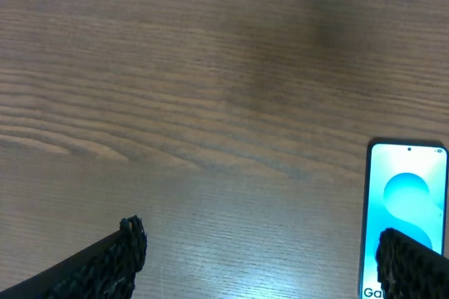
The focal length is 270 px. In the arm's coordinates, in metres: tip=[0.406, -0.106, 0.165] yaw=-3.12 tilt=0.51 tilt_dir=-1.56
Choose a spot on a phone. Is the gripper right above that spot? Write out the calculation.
Phone: pixel (407, 162)
Spot straight below the gripper: (259, 193)
Gap right in the picture: about 0.142 m
Gap up in the picture: about 0.031 m
Picture right, in the arm's axes = (cos(yaw), sin(yaw)) = (cos(-3.12), sin(-3.12)) = (-1.000, -0.022)
Picture up, in the arm's axes = (-sin(yaw), cos(yaw)) = (0.022, -1.000)
Move = gap right * picture right + gap up * picture up = 0.142 * (-1.000, -0.022) + 0.031 * (0.022, -1.000) = (-0.141, -0.034) m
New position = tip + move = (0.406, -0.106) + (-0.141, -0.034) = (0.265, -0.140) m
Length of the move = sqrt((-0.141)^2 + (-0.034)^2) = 0.145 m
Lined up (within 0.02 m)? 0.145 >= 0.02, so no
